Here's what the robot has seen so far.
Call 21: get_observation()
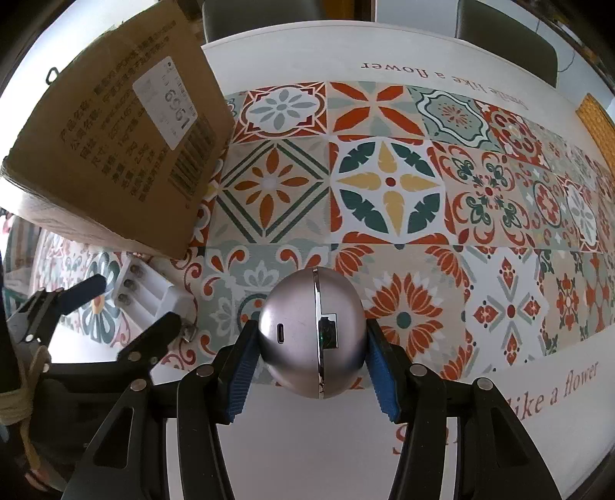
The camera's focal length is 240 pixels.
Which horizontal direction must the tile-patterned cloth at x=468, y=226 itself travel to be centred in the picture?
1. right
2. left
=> 2
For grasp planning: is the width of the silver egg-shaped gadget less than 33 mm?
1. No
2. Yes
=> 1
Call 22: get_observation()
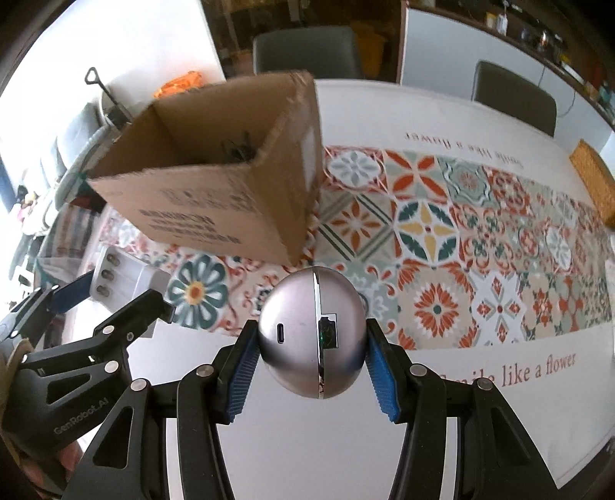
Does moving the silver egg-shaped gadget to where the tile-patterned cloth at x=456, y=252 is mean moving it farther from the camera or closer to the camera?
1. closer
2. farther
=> 2
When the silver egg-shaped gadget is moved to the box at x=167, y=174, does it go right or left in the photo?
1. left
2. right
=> 1
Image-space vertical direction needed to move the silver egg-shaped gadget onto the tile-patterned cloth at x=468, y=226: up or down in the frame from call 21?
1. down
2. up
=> 2
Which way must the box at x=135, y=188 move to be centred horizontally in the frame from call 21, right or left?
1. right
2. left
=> 1
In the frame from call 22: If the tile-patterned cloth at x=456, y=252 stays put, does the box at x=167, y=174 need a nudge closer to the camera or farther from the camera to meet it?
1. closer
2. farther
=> 2
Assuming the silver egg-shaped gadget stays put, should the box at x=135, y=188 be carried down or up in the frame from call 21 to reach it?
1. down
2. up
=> 1
